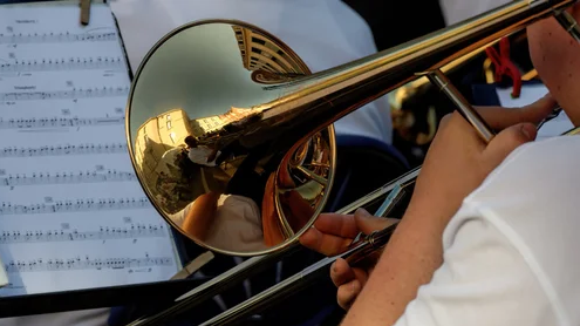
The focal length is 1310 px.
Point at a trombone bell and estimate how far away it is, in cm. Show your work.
Position in the image: (227, 138)
Edges: (181, 28), (272, 251)
Apparent size = √((272 - 181)² + (251 - 28)²) = 241 px
Actual size ≈ 21.5 cm
Distance from the camera = focal length · actual size / apparent size = 1310 · 21.5 / 241 = 116.9 cm
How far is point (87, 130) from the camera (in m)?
1.423
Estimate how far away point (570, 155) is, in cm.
88.9
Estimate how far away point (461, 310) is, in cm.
88.9
